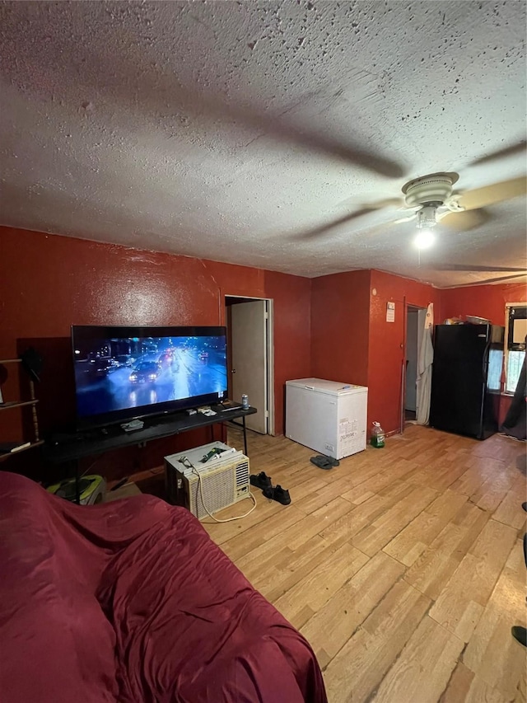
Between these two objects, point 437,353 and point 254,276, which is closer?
point 254,276

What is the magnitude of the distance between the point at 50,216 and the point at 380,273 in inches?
133

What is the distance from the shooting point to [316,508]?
7.93ft

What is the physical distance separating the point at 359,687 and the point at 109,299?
9.54 feet

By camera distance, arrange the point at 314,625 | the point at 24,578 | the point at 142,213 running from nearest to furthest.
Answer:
1. the point at 24,578
2. the point at 314,625
3. the point at 142,213

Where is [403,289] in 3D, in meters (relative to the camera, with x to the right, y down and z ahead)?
(1.95, -0.86, 4.03)

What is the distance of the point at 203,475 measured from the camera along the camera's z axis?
2.27 meters

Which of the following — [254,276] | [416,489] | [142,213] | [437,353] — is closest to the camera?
[142,213]

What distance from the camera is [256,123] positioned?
3.40ft

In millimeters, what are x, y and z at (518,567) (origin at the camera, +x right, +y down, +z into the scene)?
(1633, 1383, 1849)

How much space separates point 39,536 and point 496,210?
2.81 metres

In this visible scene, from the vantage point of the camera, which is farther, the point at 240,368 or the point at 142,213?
the point at 240,368

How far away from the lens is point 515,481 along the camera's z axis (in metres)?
2.89

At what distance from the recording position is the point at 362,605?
1586 mm

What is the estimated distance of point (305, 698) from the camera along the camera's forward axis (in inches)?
37.4

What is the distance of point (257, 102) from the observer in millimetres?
943

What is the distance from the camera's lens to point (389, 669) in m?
1.28

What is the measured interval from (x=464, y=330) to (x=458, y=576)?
3.23 m

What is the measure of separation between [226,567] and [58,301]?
7.47 ft

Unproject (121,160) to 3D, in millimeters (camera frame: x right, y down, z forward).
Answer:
(-623, -838, 1265)

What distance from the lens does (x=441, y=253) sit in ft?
9.03

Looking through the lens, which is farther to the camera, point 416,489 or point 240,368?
point 240,368

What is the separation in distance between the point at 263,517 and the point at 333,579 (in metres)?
0.70
